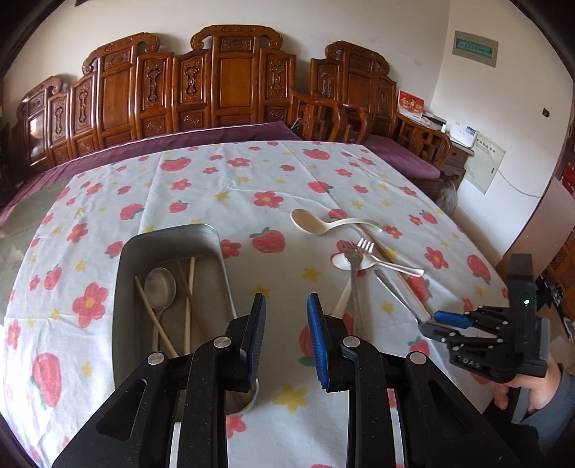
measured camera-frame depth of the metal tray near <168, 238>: 0.243 m
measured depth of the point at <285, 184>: 0.439 m
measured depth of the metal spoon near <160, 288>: 0.217 m
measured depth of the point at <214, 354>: 0.070 m
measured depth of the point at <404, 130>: 1.253 m
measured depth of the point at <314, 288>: 0.270 m
